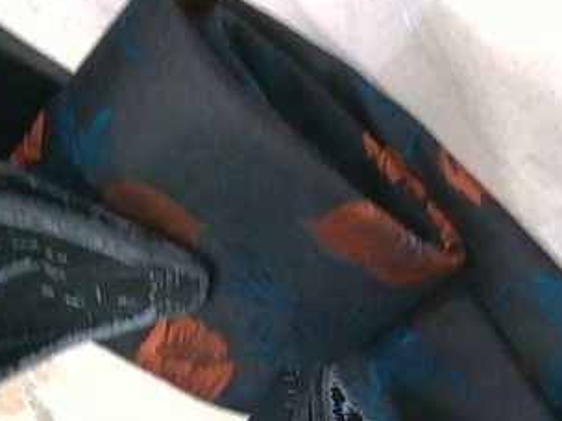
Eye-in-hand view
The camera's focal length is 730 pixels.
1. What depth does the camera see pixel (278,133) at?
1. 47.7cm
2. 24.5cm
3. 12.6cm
3.
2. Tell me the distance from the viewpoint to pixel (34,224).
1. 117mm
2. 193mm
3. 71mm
1.
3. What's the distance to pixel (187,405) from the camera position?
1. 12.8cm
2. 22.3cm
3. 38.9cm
2.
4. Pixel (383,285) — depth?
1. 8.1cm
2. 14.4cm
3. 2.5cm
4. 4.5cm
2.
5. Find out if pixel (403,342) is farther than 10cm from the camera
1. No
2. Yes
2.
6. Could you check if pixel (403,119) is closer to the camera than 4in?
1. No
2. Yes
1.
